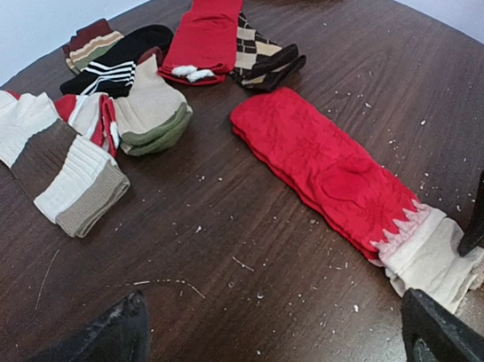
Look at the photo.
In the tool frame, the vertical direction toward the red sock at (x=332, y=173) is down.
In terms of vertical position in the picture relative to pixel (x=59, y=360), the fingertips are further up.
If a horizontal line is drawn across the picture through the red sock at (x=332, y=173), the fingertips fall below it.
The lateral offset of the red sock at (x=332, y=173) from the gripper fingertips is 46 mm right.
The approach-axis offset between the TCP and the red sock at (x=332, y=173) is 157 mm.
